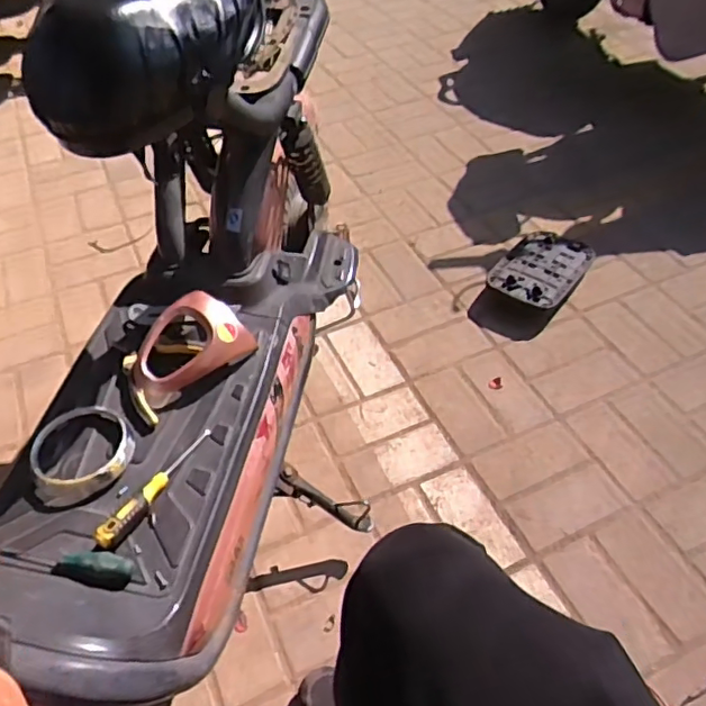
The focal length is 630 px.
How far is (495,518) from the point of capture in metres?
0.987

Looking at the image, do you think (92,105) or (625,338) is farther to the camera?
(625,338)

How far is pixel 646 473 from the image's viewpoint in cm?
100.7

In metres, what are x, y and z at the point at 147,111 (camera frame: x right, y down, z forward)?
(-0.181, -0.213, 0.553)

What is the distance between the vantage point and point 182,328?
2.623ft

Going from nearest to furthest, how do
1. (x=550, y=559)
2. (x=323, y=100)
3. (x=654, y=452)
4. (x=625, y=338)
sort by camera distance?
(x=550, y=559)
(x=654, y=452)
(x=625, y=338)
(x=323, y=100)

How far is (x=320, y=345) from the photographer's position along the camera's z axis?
125.3 cm

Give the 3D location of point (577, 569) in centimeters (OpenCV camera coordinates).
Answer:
(32.9, 31.7, 91.8)

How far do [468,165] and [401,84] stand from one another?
0.497 metres

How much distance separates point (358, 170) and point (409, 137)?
21.5 cm

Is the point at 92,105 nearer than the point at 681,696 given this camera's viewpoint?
Yes

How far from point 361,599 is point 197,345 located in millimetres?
420

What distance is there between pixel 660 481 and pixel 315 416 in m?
0.583

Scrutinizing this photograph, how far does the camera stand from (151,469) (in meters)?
0.703

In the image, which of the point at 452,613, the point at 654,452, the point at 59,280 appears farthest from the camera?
the point at 59,280

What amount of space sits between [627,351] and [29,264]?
129.5cm

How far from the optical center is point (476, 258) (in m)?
1.336

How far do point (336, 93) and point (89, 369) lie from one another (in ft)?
4.613

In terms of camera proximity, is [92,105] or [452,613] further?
[92,105]

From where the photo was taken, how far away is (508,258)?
51.11 inches

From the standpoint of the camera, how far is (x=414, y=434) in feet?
3.559

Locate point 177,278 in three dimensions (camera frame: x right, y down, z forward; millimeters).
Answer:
(-233, -99, 828)

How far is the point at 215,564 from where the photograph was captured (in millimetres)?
666
